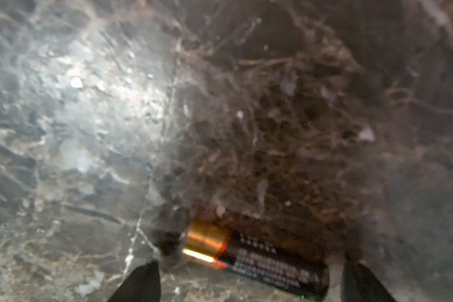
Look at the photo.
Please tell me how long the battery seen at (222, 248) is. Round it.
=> 4 cm.
